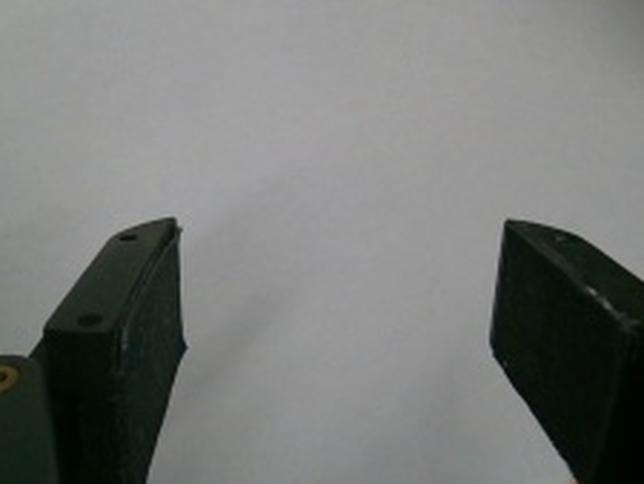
Q1. Taking the surface at [98, 153] as the reference, how far behind it is the surface at [390, 242] in depth, in inches?
A1. around 1.0 inches

Q2. the table at [353, 124] vs the surface at [588, 55], which is further away
A2. the surface at [588, 55]

Q3. Checking: how far is the surface at [545, 10] from the surface at [98, 153], in inches?
A3. around 7.5 inches

Q4. How far does the camera sit from the surface at [379, 368], in inches?
A4. around 6.5 inches

Q5. What distance is the surface at [425, 436] from the camera at, in inches?
A5. around 6.4 inches

Q6. is the surface at [445, 376] nearer to camera compared to the surface at [545, 10]
(yes/no)
A6. yes

Q7. How far apart, point to point, are the table at [353, 124] and the surface at [445, 376], in inches?
A7. around 3.2 inches

